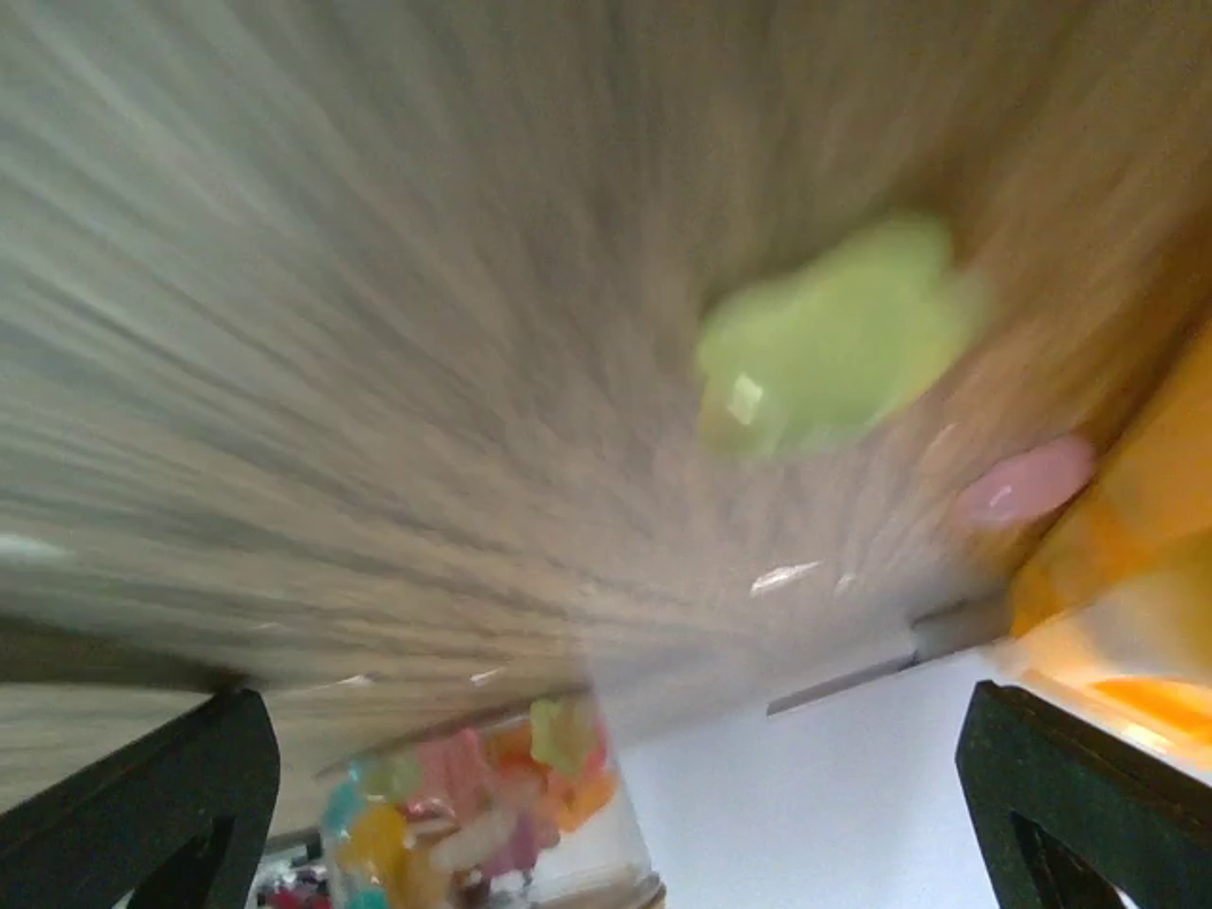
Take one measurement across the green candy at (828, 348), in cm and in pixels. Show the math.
Actual size ≈ 2.3 cm
Edges: (702, 410), (973, 278)
Size in the image = √((973 - 702)² + (410 - 278)²) = 301 px
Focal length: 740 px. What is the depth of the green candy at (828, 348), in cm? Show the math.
Depth = focal length · actual size / size in the image = 740 · 2.3 / 301 = 5.7 cm
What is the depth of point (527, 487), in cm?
6.5
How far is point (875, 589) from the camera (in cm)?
21.0
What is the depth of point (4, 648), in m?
0.061
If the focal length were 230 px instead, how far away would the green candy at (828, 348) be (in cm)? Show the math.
Depth = focal length · actual size / size in the image = 230 · 2.3 / 301 = 1.8 cm
